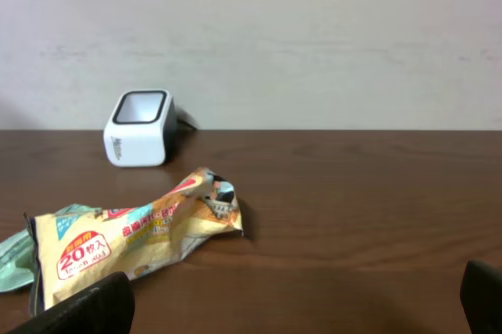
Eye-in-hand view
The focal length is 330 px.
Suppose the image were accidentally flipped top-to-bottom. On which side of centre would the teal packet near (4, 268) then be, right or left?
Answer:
left
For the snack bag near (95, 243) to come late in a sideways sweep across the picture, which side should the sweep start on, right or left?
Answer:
right
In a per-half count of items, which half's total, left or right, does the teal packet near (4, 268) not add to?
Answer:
right
